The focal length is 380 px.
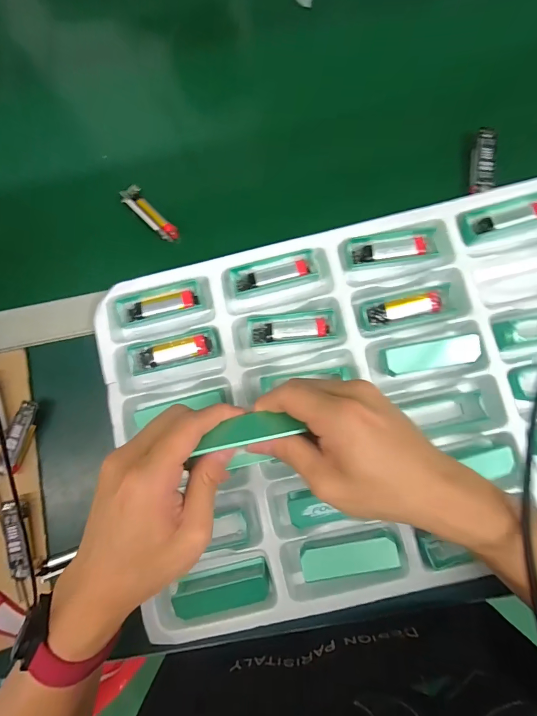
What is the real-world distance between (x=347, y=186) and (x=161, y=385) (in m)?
0.380

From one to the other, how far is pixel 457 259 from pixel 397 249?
53 millimetres

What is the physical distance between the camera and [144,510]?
0.192 metres

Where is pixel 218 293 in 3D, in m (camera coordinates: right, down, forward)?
(-0.047, -0.060, 0.351)

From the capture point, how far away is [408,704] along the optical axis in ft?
0.701

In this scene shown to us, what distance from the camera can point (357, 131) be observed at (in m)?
0.500

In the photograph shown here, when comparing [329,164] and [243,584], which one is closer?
[243,584]

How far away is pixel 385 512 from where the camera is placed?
0.694 ft

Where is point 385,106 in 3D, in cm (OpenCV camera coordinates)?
(14.9, -32.0, 47.8)

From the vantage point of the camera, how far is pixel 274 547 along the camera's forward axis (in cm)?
31.7

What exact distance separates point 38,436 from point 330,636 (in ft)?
1.041

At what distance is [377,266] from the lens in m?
0.349

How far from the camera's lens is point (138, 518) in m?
0.193

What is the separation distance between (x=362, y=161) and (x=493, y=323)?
0.300m

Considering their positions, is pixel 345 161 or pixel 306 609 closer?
pixel 306 609

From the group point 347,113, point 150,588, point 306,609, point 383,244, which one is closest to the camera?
point 150,588

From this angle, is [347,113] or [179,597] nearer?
[179,597]

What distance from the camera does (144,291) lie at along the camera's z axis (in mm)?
355

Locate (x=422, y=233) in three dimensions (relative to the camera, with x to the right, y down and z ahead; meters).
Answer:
(0.141, -0.114, 0.344)

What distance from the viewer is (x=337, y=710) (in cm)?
22.5

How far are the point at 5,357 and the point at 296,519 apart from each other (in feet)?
1.041

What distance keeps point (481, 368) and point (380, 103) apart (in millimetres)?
370

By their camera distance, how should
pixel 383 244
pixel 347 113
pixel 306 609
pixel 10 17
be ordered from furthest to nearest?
pixel 10 17 > pixel 347 113 > pixel 383 244 > pixel 306 609
